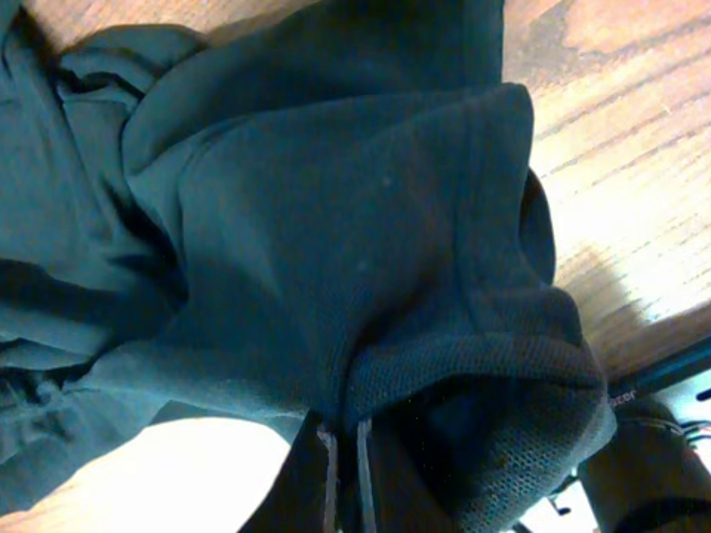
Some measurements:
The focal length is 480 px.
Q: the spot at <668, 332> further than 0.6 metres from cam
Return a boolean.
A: false
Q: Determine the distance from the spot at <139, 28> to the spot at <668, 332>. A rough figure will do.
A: around 0.35 metres
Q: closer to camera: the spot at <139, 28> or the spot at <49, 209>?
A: the spot at <139, 28>
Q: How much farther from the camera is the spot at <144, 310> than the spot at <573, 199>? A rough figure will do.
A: around 0.05 metres
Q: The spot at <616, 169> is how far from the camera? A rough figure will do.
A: around 0.26 metres
